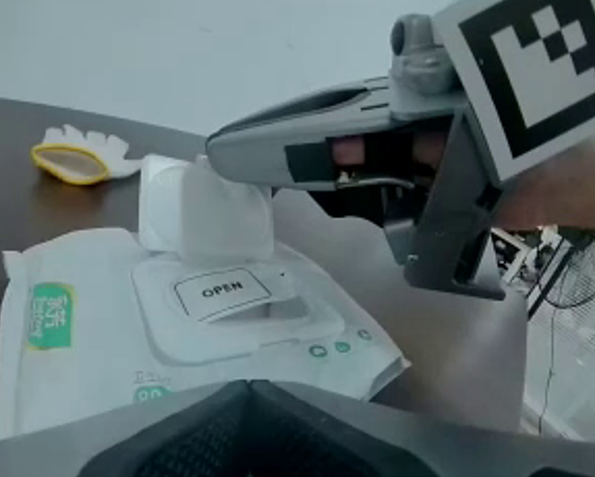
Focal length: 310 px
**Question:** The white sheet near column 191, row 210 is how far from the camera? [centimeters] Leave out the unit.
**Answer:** 18

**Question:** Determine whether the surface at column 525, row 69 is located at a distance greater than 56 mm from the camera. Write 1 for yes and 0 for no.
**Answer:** 1

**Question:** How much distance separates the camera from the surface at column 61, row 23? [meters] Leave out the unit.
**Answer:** 0.44

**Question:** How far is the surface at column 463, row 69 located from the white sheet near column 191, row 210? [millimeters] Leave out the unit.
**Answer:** 154

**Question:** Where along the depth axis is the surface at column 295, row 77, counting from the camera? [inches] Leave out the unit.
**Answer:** 38

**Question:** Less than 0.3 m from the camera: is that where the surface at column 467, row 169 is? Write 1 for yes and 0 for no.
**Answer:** 1

